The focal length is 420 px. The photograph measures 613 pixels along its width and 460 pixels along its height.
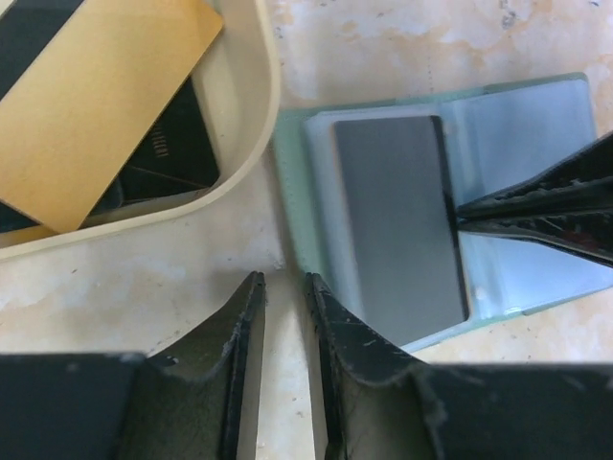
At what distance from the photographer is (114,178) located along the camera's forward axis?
0.391ft

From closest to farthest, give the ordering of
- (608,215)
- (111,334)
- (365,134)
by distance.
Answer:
1. (608,215)
2. (111,334)
3. (365,134)

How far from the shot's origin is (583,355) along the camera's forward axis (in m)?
0.21

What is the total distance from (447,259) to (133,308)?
12.1cm

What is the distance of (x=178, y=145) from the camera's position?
0.13 meters

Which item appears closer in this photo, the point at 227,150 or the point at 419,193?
the point at 227,150

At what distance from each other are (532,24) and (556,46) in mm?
17

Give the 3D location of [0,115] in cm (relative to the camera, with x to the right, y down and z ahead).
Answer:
(-8.3, -3.1, 10.6)

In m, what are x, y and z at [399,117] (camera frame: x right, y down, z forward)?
(0.036, -0.044, 0.163)

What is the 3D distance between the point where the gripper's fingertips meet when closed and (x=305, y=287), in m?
0.01

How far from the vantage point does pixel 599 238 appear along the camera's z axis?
11.7 cm

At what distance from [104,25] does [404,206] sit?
118mm

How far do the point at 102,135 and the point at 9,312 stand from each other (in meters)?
0.06

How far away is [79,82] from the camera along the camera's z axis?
4.51 inches

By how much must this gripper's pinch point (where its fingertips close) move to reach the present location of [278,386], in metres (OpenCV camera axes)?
(-0.003, 0.040, 0.007)

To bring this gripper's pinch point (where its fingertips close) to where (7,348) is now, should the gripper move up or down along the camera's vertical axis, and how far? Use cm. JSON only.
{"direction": "down", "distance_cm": 1.8}

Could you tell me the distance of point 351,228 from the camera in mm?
154

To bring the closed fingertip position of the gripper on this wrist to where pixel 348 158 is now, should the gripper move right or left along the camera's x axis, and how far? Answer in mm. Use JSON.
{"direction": "right", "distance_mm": 23}

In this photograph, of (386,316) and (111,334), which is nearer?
(111,334)

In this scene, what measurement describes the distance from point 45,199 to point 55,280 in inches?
1.26

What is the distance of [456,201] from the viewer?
174 mm

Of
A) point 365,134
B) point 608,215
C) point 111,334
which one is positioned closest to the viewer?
point 608,215

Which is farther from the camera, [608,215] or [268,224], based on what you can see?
[268,224]

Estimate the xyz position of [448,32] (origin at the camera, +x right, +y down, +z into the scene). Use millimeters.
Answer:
(62, -87, 184)

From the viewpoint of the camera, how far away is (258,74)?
0.12 m

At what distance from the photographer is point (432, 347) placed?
0.18 metres

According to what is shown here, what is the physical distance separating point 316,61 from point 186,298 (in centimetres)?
10.3
